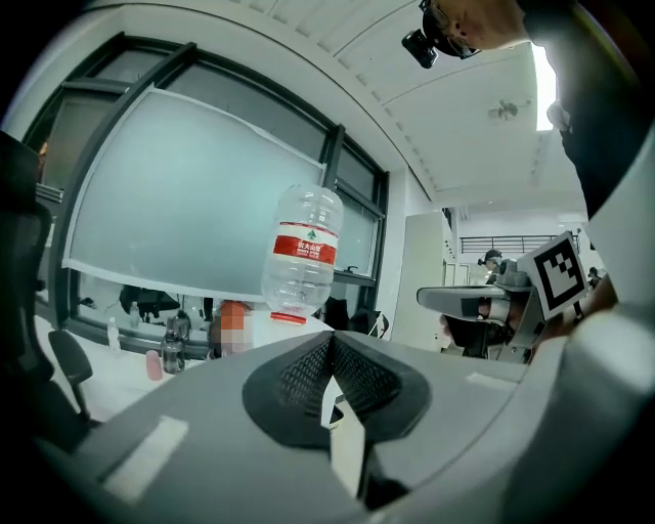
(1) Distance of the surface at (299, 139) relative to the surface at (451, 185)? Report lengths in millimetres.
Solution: about 2590 mm
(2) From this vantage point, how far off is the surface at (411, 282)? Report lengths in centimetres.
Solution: about 143.2 cm
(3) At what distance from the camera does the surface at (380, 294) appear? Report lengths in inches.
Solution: about 63.8 in
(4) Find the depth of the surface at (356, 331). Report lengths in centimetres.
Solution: about 125.4 cm
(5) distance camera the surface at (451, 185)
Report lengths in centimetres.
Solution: about 212.5 cm
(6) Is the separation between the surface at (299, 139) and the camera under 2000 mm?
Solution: yes
